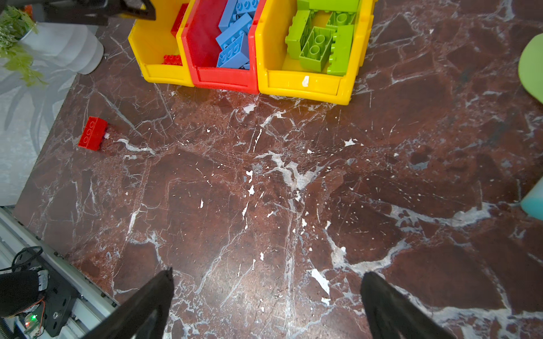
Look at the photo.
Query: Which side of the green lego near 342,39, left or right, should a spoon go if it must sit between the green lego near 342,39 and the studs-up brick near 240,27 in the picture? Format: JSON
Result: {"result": "left"}
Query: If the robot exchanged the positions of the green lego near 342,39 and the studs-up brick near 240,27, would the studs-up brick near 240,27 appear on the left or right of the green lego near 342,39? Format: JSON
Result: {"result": "right"}
